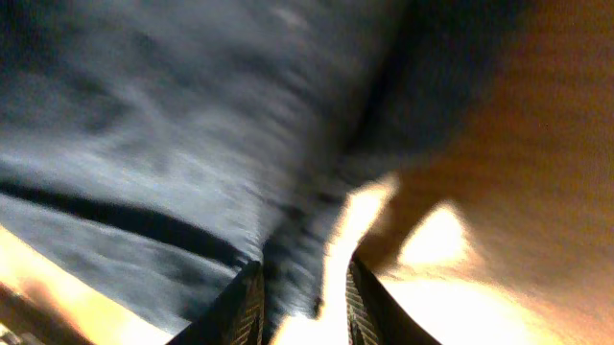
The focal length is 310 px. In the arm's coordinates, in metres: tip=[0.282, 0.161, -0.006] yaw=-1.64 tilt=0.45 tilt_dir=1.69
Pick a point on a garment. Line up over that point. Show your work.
Garment: pixel (203, 114)
Spot straight below the gripper: (314, 266)
Error right in the picture ≈ -0.040 m
Error up in the picture ≈ 0.044 m
Picture right, in the arm's axes = (cos(yaw), sin(yaw)) = (cos(-1.64), sin(-1.64)) = (-0.069, -0.998)
Picture up, in the arm's axes = (-sin(yaw), cos(yaw)) = (0.998, -0.069)
Move = error right × picture right + error up × picture up = -0.040 × (-0.069, -0.998) + 0.044 × (0.998, -0.069) = (0.047, 0.037) m
Target = tip + move = (0.282, 0.161) + (0.047, 0.037) = (0.329, 0.198) m
Distance to move = √(0.047² + 0.037²) = 0.060 m
Lined up before the move (within 0.02 m)? 0.060 ≥ 0.02, so no
